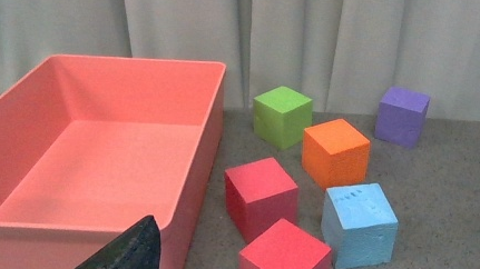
**Question:** sideways offset the speckled blue block vs gripper
[cm] Round it. Return JSON. Count left as positive.
**Answer:** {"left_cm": -5}

**Question:** Still short of the speckled blue block after the jaws advance 50 cm straight ahead? Return JSON.
**Answer:** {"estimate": false}

